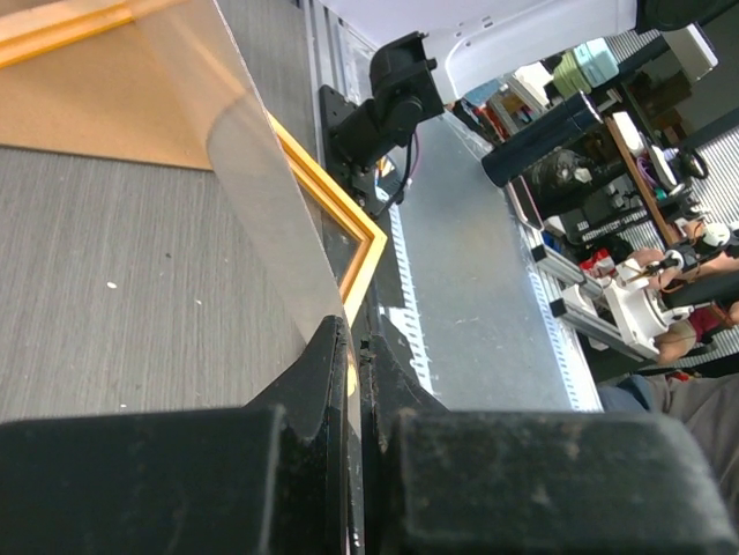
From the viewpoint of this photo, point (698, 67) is 92.4 cm away.
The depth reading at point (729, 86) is 371.7 cm.
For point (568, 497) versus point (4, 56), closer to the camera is point (568, 497).
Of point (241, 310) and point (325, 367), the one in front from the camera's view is point (325, 367).
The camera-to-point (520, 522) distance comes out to 3.0 cm.
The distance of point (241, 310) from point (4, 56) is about 23.4 cm.
